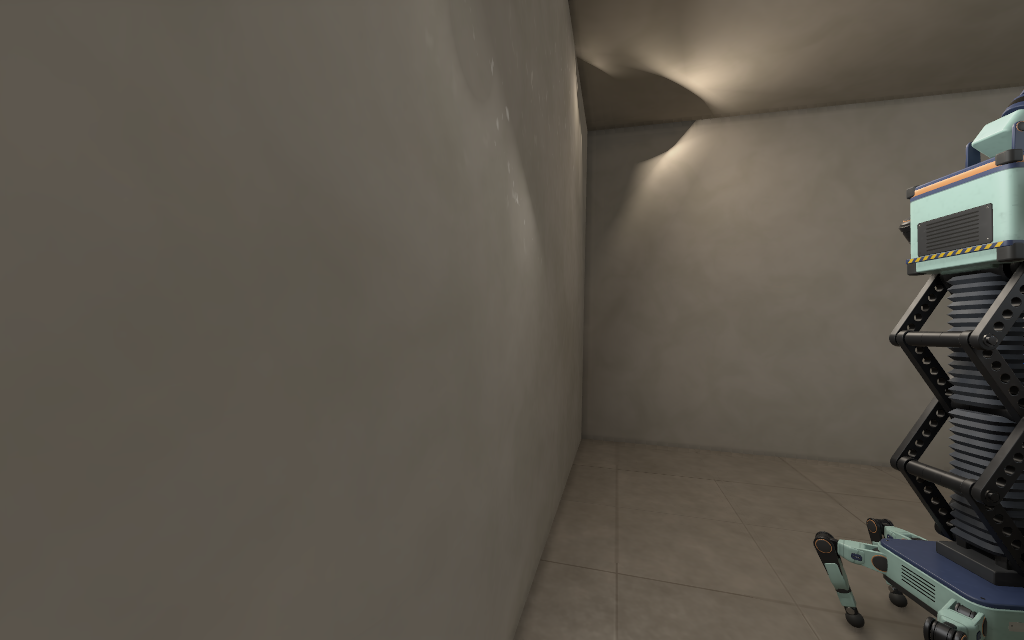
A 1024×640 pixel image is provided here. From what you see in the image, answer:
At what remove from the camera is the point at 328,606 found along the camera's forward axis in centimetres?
41.3

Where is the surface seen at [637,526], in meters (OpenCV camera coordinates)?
(0.601, 0.989, 1.897)

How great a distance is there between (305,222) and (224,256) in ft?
0.297

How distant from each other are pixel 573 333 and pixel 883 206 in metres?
2.520

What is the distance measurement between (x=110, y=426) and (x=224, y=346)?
8.1cm

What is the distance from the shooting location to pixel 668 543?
5.741ft

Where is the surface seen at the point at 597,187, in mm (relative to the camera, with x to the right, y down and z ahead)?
(749, -1160, 3467)

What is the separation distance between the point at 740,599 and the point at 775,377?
2157 mm

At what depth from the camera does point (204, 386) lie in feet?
0.934

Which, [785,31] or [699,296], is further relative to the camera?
[699,296]

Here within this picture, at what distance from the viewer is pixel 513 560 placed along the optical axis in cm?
117.6

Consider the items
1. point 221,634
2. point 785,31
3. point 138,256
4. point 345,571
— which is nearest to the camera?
point 138,256

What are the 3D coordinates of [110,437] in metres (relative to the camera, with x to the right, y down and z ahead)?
(-0.235, 0.069, 0.232)

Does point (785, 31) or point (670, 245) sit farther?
point (670, 245)

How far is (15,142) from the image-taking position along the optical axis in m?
0.194

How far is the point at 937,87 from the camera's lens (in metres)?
2.778

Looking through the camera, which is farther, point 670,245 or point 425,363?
point 670,245

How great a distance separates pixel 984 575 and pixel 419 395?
157.2cm

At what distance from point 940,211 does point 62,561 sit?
1833 mm

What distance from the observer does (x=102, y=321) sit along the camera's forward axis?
0.747 feet

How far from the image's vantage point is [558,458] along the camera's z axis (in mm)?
2074

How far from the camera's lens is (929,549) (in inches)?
47.13

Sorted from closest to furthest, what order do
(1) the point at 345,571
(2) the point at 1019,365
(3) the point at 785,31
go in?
1. (1) the point at 345,571
2. (2) the point at 1019,365
3. (3) the point at 785,31
